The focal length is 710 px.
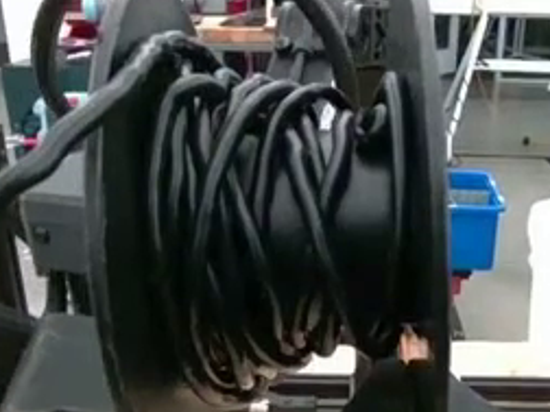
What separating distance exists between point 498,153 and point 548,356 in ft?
12.896

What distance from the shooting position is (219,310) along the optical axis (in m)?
0.110

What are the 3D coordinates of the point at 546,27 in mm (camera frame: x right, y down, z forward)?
(1886, -1237, 4835)

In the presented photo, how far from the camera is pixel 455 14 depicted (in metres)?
4.515

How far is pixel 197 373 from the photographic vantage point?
11.4cm

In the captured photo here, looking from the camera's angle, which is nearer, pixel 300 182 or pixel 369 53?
pixel 300 182

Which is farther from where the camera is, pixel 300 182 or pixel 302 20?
pixel 302 20

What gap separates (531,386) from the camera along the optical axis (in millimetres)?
699

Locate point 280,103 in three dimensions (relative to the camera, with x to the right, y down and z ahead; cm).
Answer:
(0.1, -1.6, 11.5)

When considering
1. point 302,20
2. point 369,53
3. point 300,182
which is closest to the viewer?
point 300,182

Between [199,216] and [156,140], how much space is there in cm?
1.3

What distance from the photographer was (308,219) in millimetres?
107

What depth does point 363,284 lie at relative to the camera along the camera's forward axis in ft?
0.354

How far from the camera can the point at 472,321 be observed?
2.331 metres

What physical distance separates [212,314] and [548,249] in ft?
5.735

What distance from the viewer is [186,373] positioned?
0.114 meters

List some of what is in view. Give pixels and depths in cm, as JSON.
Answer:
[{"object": "black spool", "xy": [249, 232], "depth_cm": 11.0}]
